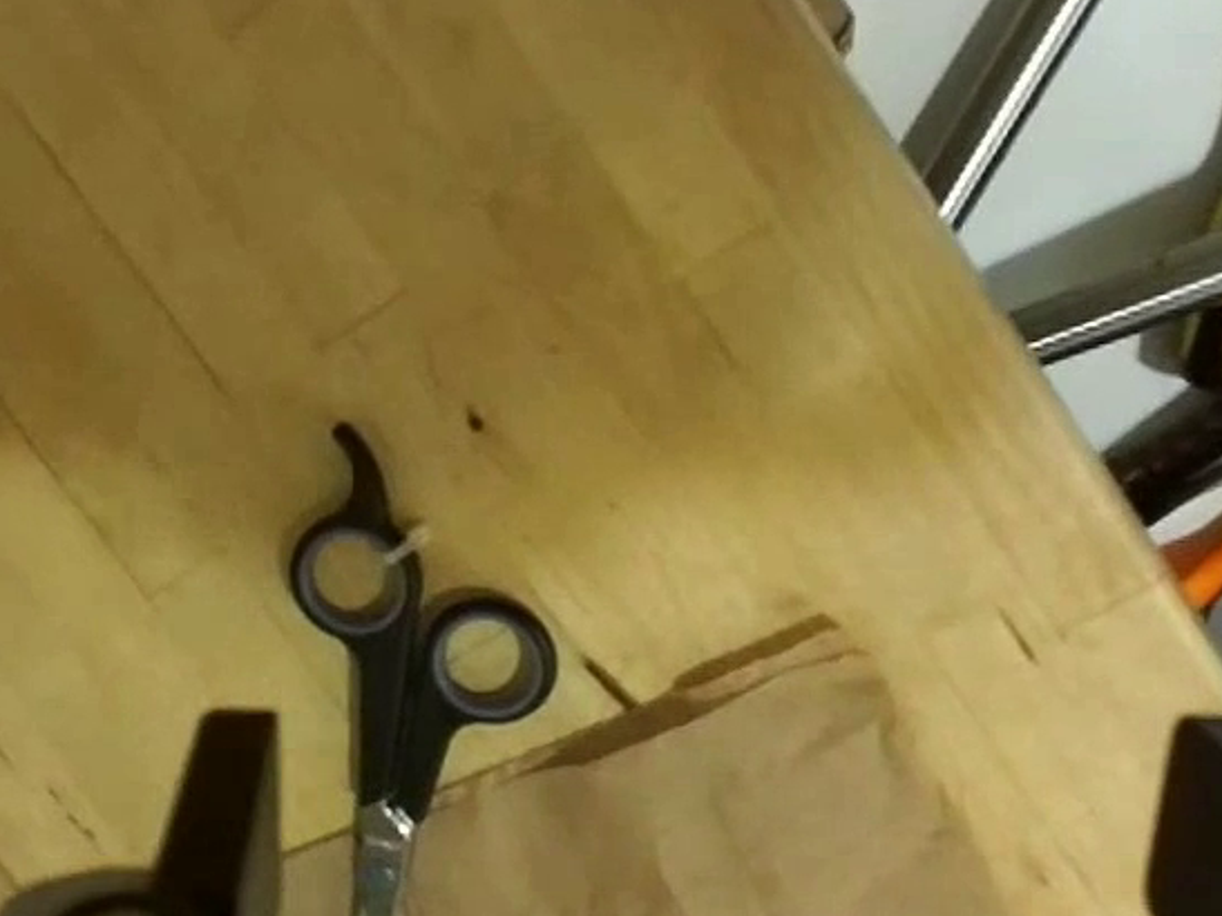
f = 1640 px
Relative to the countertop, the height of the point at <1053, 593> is 0.000 metres.
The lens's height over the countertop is 0.324 metres.
